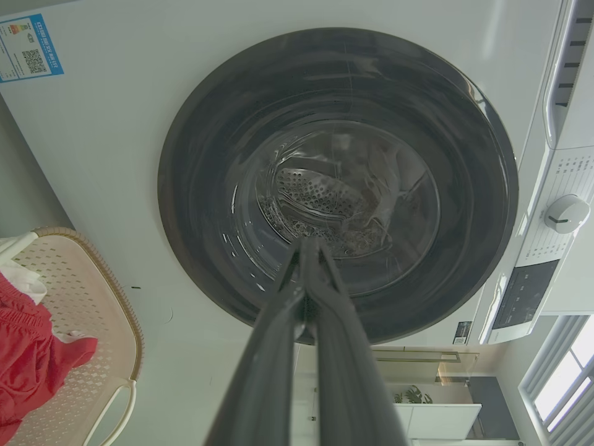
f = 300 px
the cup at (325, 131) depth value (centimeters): Cup not visible.
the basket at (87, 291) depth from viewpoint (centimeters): 44.2
